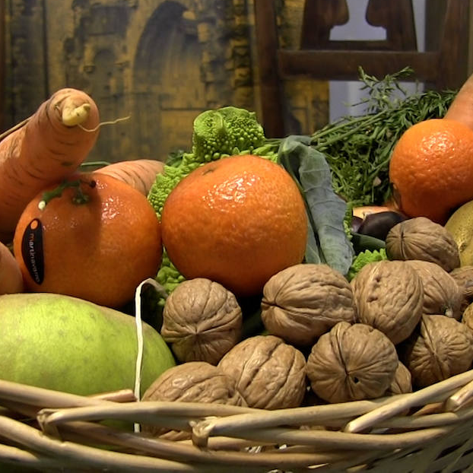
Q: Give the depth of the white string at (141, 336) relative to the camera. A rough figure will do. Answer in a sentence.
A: The white string at (141, 336) is at a depth of 520mm.
